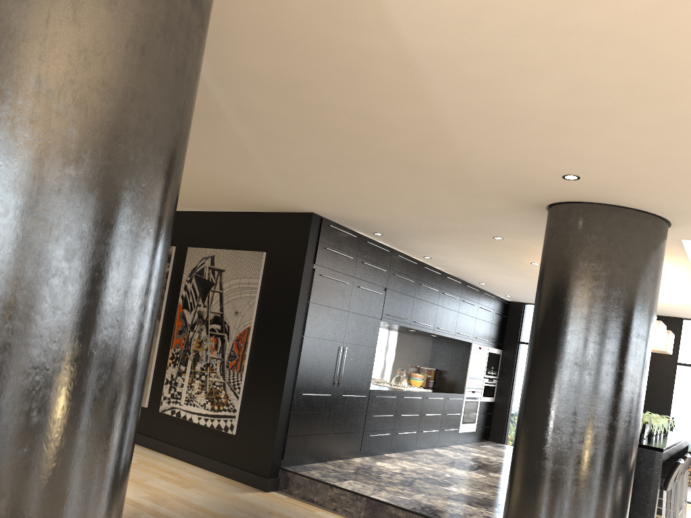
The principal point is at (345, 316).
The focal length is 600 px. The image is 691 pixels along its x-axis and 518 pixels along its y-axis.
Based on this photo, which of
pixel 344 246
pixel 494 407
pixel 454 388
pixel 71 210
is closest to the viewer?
pixel 71 210

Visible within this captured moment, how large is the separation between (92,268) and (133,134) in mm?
260

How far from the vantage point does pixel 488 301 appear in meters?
9.78

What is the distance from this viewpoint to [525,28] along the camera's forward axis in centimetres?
213

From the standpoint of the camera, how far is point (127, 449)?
4.00 feet

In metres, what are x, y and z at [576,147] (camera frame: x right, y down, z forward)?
(1.22, -0.89, 3.14)

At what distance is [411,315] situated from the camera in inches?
302

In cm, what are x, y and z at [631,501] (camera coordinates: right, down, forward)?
(248, 161, 518)

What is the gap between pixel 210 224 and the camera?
6.61m

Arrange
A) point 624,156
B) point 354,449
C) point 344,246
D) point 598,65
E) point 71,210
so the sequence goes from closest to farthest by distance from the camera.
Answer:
point 71,210 → point 598,65 → point 624,156 → point 344,246 → point 354,449

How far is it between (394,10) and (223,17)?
0.72 meters

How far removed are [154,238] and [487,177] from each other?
10.1 feet

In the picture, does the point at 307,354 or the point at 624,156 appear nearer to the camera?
the point at 624,156

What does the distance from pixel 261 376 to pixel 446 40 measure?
13.7 feet

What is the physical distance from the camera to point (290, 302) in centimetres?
583

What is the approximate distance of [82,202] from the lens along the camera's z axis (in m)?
1.03

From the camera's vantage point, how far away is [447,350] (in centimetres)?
964

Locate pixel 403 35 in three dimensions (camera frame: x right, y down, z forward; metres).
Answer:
(0.23, -1.09, 2.31)

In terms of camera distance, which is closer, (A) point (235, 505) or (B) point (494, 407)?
(A) point (235, 505)

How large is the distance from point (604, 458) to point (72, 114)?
3.91 meters

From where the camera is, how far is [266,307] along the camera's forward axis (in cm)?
599

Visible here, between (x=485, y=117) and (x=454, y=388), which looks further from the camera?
(x=454, y=388)

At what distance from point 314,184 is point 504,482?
424 centimetres
